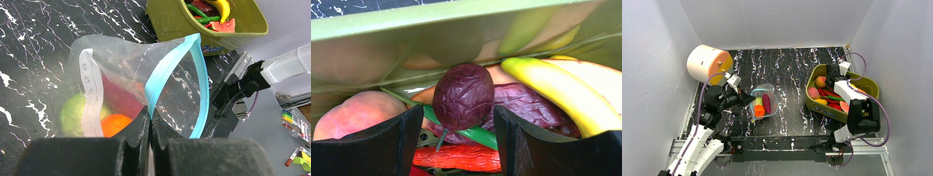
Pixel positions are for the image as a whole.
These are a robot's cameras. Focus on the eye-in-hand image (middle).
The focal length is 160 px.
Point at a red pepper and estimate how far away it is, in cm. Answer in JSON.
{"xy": [457, 158], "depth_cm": 18.2}
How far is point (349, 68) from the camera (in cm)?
9.4
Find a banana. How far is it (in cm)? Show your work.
Location: (560, 92)
Opposite edges: (555, 104), (578, 77)
Size in the image = sqrt((578 - 555)^2 + (104 - 77)^2) = 35 px
Actual size: about 3.0 cm
Depth = focal length * actual size / size in the image = 160 * 3.0 / 35 = 13.7 cm
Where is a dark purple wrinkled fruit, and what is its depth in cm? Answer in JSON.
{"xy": [463, 93], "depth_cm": 12.4}
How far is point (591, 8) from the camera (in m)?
0.085
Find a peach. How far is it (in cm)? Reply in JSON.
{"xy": [355, 112], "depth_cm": 13.1}
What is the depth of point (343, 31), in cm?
5.8
